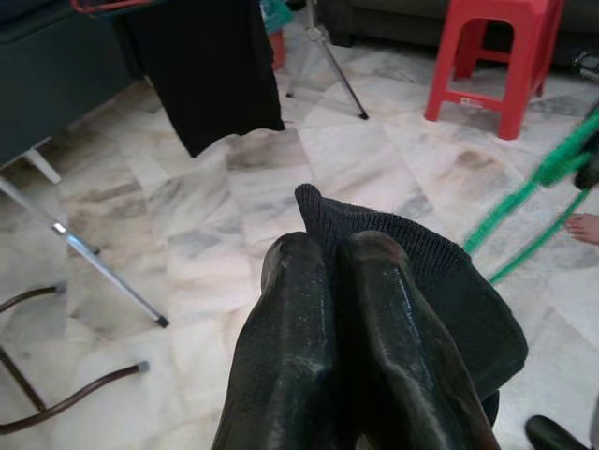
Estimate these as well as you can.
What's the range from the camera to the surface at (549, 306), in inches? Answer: 37.2 in.
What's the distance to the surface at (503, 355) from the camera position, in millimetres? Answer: 115 mm.
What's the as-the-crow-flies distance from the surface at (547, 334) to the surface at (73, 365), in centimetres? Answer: 123.2 cm.
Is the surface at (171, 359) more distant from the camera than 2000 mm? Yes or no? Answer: No.
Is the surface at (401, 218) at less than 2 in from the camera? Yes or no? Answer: No.
